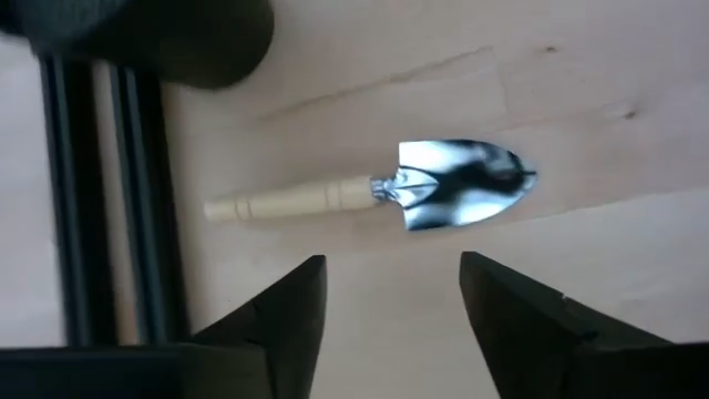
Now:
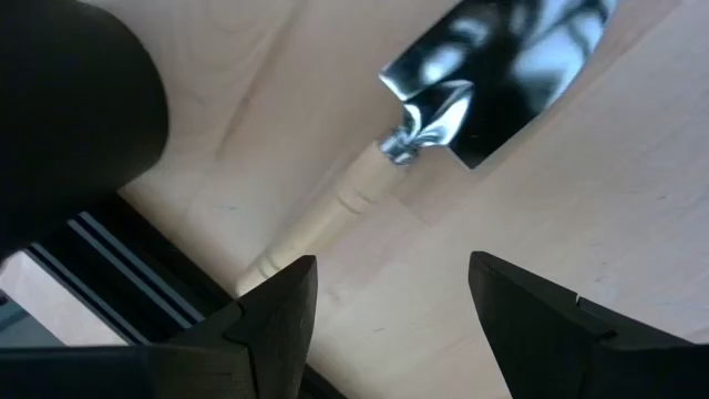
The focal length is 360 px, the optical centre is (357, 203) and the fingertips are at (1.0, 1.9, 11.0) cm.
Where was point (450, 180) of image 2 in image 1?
[393, 228]
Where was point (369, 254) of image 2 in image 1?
[311, 243]
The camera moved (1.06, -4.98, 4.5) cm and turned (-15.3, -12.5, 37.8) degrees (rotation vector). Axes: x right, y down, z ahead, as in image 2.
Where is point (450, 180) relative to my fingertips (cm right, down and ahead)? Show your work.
Match in image 1: (393, 228)
Lens distortion: small
Corrected for the turn = (393, 228) rotated by (15.3, 12.5, -37.8) degrees = (448, 80)
Parallax in y = 80 - 180 = -100 px
Pixels from centre = 80 - 203 = -123 px
Depth = (focal length * move down - pixels from centre * move ahead) / parallax = (360 * (-4.98) - (-123) * 4.5) / (-100) = (-1792.8 - (-553.5)) / (-100) = -1239.3 / (-100) = 12.4 cm
Right of the camera = (x - centre x) * depth / focal length = (450 - 357) * 12.4 / 360 = 3.2 cm
Down from the camera = (y - centre y) * depth / focal length = (180 - 203) * 12.4 / 360 = -0.8 cm
Offset = (right, down, depth) - fingertips = (3.2, -0.8, 12.4) - (1.0, 1.9, 11.0) = (2.2, -2.7, 1.4) cm
Between the fingers? no
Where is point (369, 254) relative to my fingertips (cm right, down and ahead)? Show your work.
Match in image 1: (311, 243)
Lens distortion: small
Corrected for the turn = (311, 243) rotated by (15.3, 12.5, -37.8) degrees = (388, 147)
Parallax in y = 147 - 254 = -107 px
Pixels from centre = 147 - 203 = -56 px
Depth = (focal length * move down - pixels from centre * move ahead) / parallax = (360 * (-4.98) - (-56) * 4.5) / (-107) = (-1792.8 - (-252)) / (-107) = -1540.8 / (-107) = 14.4 cm
Right of the camera = (x - centre x) * depth / focal length = (369 - 357) * 14.4 / 360 = 0.5 cm
Down from the camera = (y - centre y) * depth / focal length = (254 - 203) * 14.4 / 360 = 2.0 cm
Offset = (right, down, depth) - fingertips = (0.5, 2.0, 14.4) - (1.0, 1.9, 11.0) = (-0.5, 0.1, 3.4) cm
Between the fingers? no
